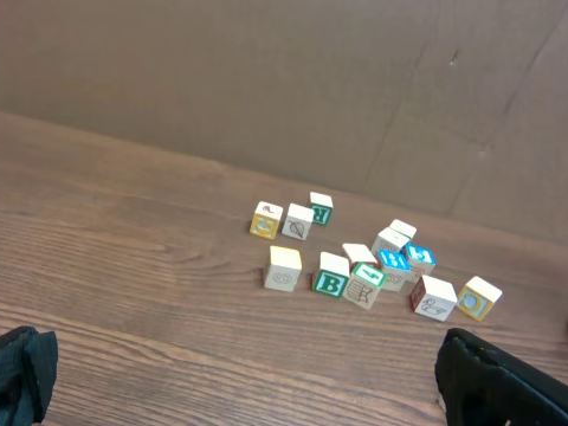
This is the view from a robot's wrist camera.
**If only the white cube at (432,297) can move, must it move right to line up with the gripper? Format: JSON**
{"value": false}

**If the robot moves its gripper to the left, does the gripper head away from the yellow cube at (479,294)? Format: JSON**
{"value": true}

